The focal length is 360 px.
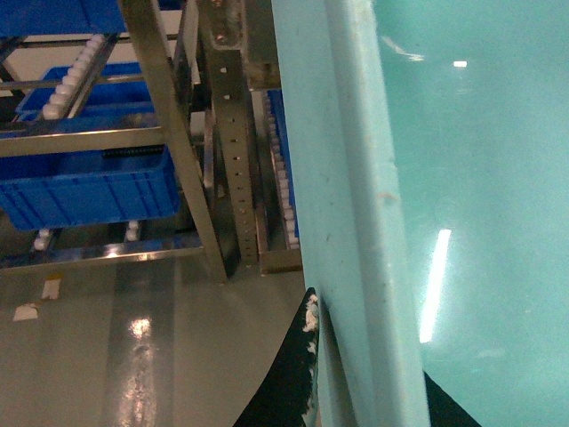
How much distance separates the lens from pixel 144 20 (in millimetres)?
454

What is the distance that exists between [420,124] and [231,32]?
0.41 meters

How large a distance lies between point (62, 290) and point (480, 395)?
121.0 cm

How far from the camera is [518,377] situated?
14.7 centimetres

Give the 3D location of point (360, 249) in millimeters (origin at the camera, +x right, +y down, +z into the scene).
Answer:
(13, 5, 64)

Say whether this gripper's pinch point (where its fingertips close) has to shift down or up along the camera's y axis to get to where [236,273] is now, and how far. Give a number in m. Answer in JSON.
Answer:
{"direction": "down", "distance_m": 0.153}

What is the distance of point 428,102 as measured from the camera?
161 mm

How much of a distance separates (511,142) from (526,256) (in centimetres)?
5.3

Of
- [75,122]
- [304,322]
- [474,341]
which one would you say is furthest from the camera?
[75,122]

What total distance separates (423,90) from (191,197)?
0.61 meters

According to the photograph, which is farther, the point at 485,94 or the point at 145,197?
the point at 145,197

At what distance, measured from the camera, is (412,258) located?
0.15 m

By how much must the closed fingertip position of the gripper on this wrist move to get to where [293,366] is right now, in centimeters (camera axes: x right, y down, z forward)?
(-0.8, 0.6, -3.1)

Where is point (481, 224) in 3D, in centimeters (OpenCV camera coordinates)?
(8.4, 0.2, 15.6)

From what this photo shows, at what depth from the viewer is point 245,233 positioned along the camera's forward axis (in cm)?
102.3

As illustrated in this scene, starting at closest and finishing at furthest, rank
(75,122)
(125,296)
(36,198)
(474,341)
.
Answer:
1. (474,341)
2. (75,122)
3. (36,198)
4. (125,296)

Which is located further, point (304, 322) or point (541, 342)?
point (541, 342)

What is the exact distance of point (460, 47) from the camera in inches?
6.58

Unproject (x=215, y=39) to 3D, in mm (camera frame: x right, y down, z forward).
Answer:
(-105, -257, 508)

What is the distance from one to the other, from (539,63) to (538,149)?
0.04 metres

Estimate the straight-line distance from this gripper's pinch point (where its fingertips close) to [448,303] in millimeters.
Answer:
75

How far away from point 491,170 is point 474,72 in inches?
1.86

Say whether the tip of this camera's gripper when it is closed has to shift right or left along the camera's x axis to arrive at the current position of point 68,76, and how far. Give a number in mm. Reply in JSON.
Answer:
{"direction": "left", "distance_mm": 405}

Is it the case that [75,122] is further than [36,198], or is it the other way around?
[36,198]

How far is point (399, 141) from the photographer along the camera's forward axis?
15.6 cm

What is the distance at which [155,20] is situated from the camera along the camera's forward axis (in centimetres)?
45.6

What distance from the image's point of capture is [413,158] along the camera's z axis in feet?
0.51
